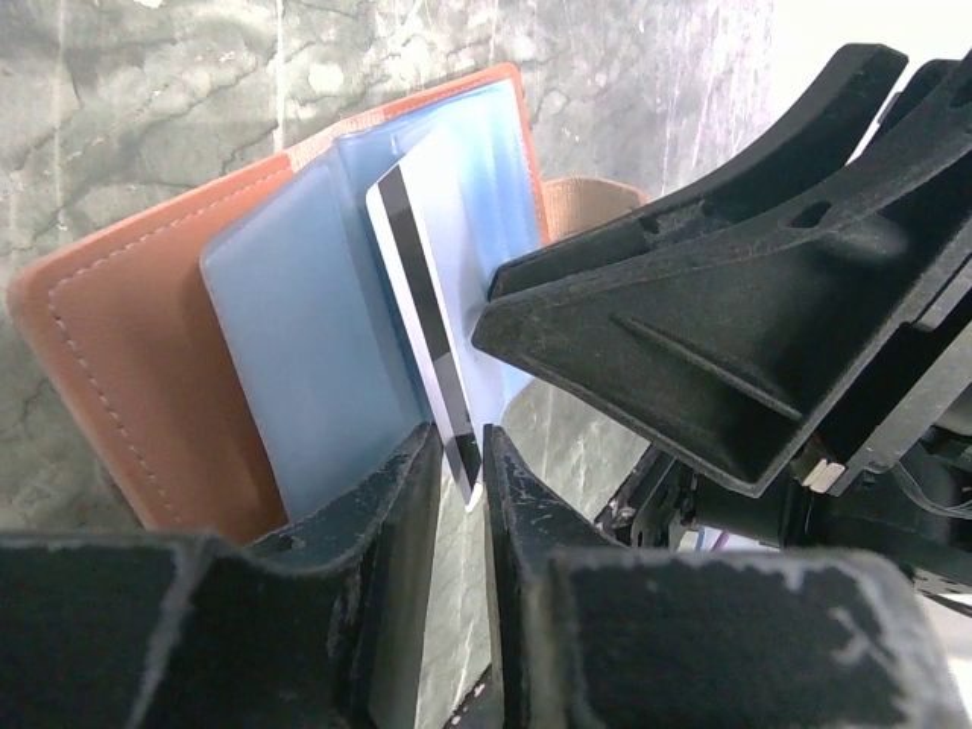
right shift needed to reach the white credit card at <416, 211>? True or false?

False

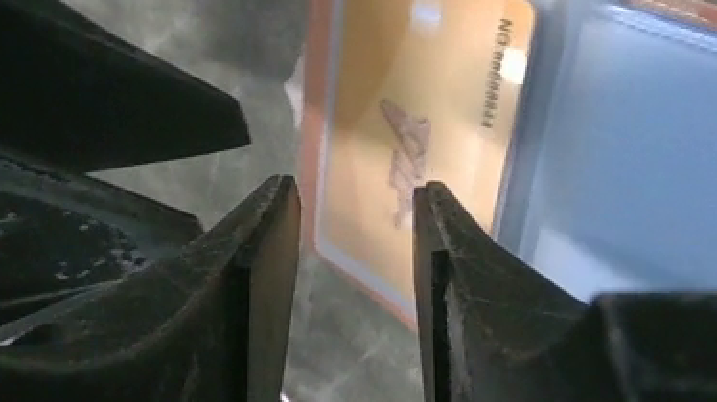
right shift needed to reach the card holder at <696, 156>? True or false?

True

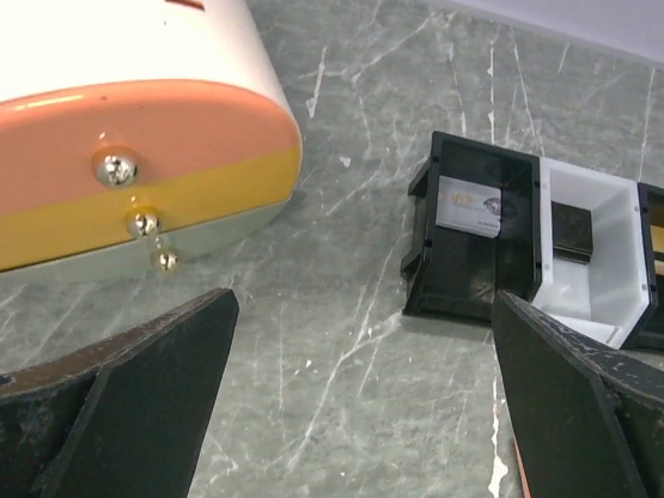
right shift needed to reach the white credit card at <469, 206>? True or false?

True

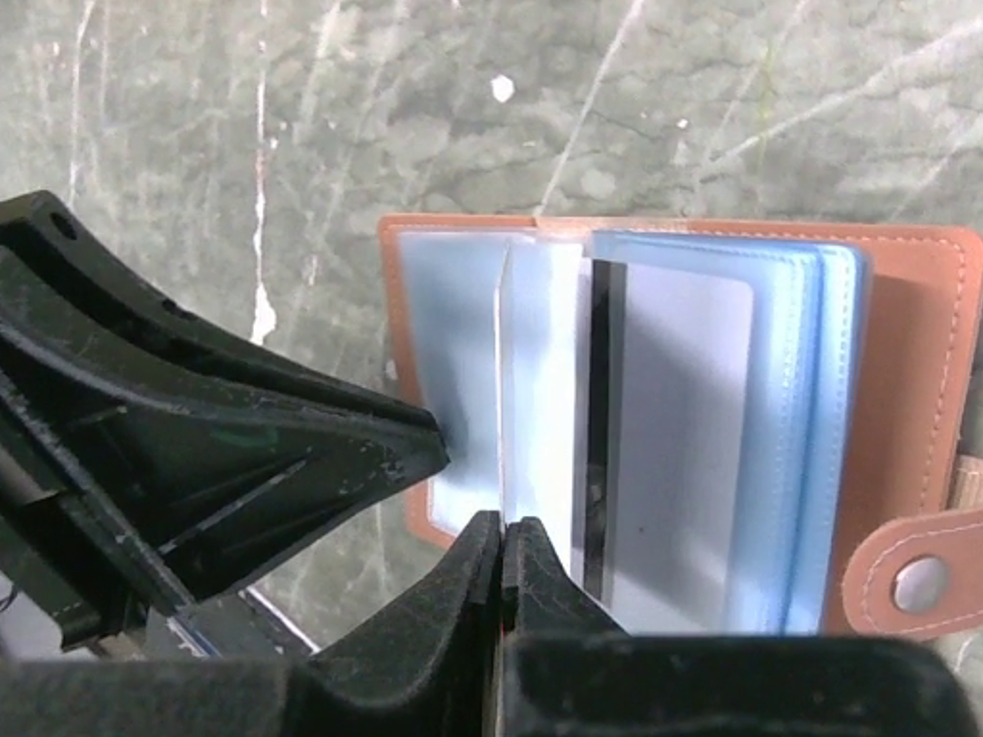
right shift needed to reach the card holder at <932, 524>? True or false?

True

